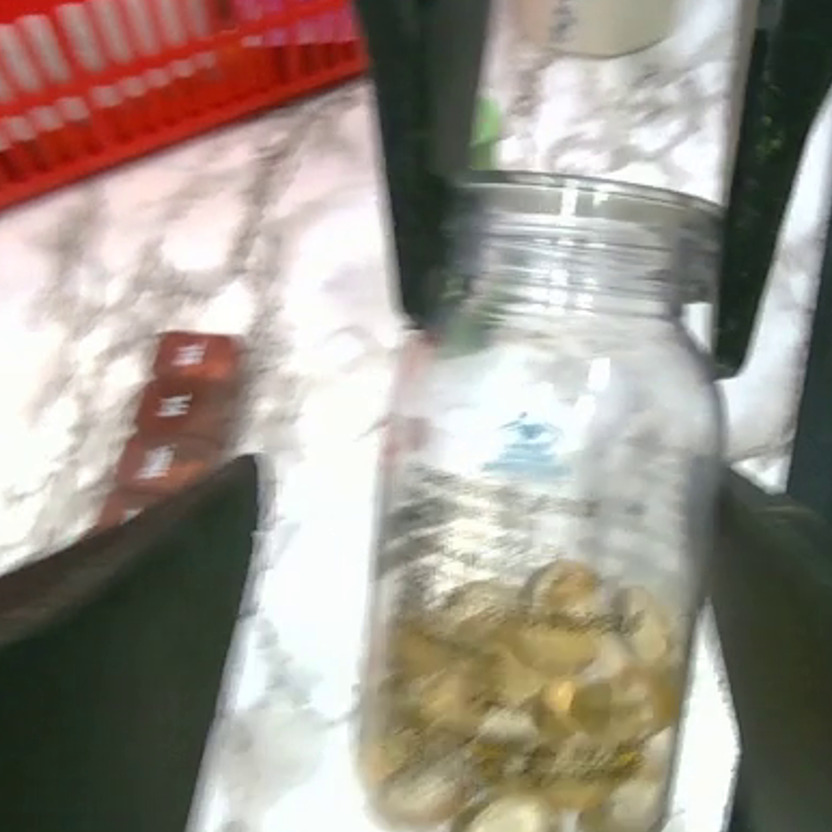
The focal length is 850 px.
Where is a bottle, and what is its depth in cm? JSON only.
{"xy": [552, 462], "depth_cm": 11.2}
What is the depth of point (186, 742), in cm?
11.8
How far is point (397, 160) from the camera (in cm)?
11.7
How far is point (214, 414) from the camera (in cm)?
37.8
